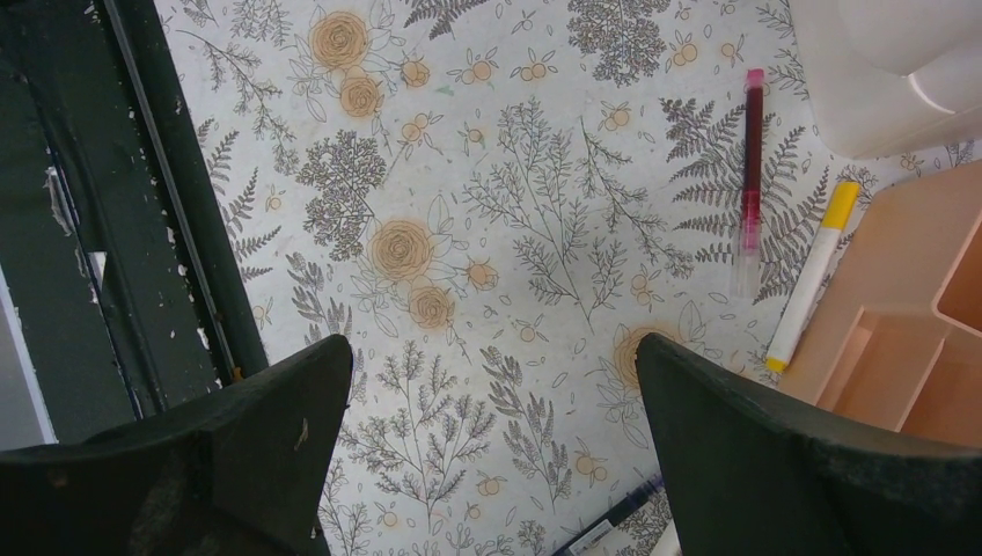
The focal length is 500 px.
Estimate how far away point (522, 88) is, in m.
0.323
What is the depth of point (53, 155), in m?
0.340
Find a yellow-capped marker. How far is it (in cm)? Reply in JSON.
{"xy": [847, 190], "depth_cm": 29.9}
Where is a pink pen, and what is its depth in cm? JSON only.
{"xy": [745, 284], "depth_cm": 30.8}
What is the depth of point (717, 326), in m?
0.310
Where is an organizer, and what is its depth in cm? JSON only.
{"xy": [885, 367], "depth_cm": 26.3}
